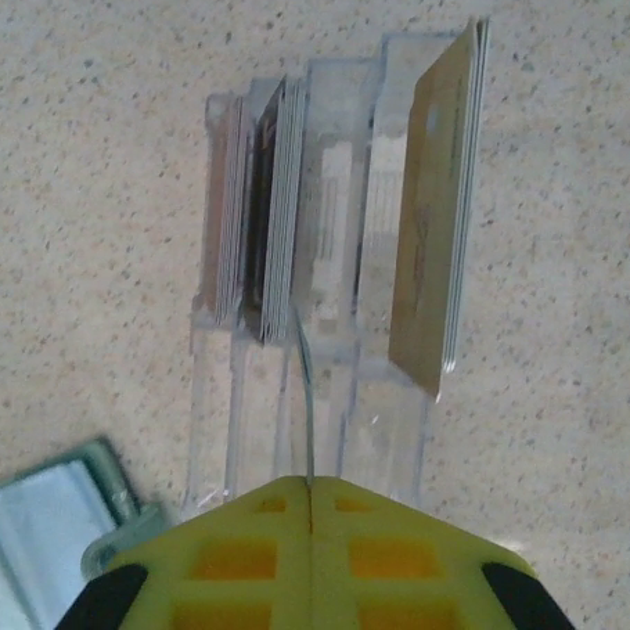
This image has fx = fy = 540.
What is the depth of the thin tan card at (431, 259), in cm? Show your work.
Actual size ~ 9.7 cm
Endpoints: (420, 385), (450, 46)
Apparent size = sqrt((450 - 420)**2 + (385 - 46)**2) = 340 px
Depth = focal length * actual size / apparent size = 540 * 9.7 / 340 = 15.4 cm
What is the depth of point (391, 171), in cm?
24.9
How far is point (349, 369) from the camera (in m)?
0.26
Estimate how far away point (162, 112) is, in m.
0.26
